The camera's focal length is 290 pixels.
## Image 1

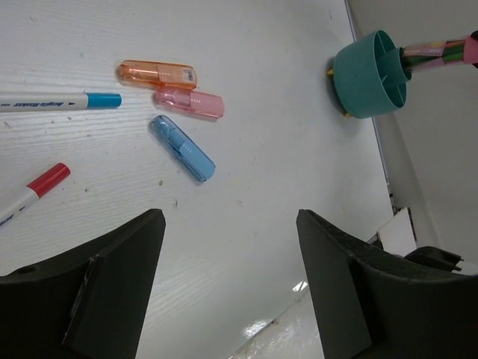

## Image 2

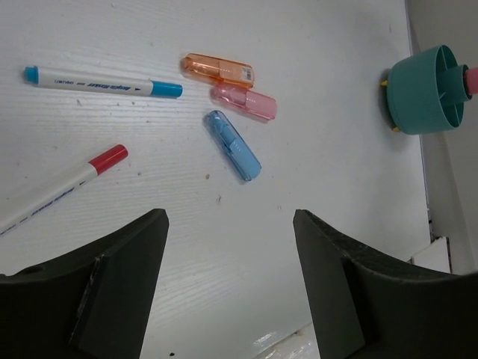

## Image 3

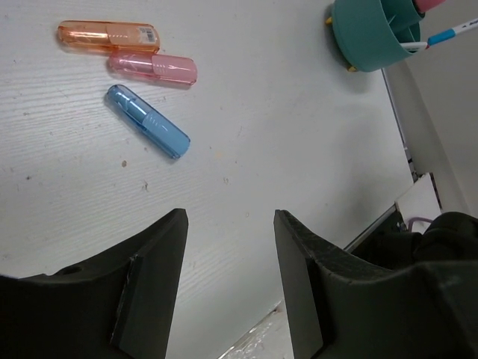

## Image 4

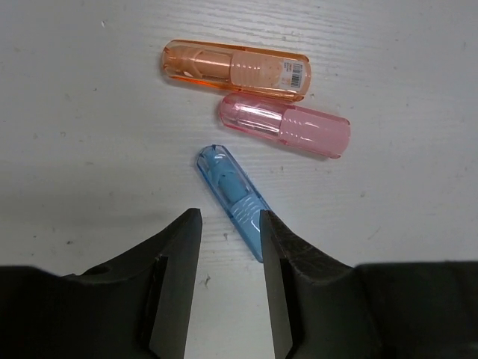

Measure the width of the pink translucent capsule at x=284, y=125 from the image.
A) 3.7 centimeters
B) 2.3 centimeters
B) 2.3 centimeters
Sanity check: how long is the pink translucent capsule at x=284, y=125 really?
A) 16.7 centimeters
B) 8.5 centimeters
B) 8.5 centimeters
